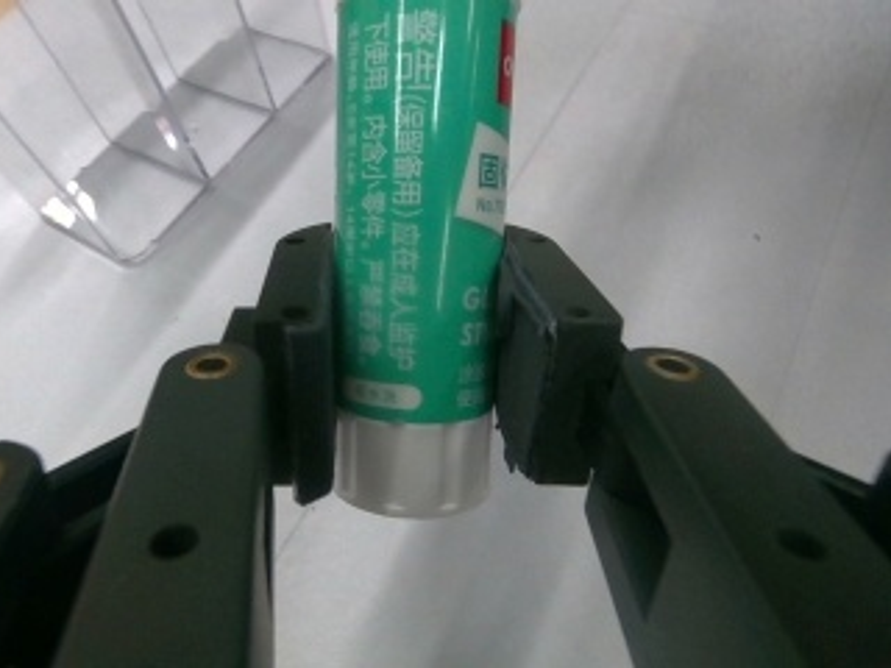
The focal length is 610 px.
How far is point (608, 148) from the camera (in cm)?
20.5
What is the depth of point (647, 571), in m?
0.072
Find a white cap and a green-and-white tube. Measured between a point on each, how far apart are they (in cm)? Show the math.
White cap: at (413, 466), depth ~ 10.0 cm
Green-and-white tube: at (427, 48), depth ~ 9.0 cm
Gap across the image ~ 6.4 cm
Depth gap = 10.0 - 9.0 = 1.0 cm
Straight-line distance = sqrt(gap across the image**2 + depth gap**2) = sqrt(6.4**2 + 1.0**2) = 6.5 cm
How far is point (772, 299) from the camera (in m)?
0.167
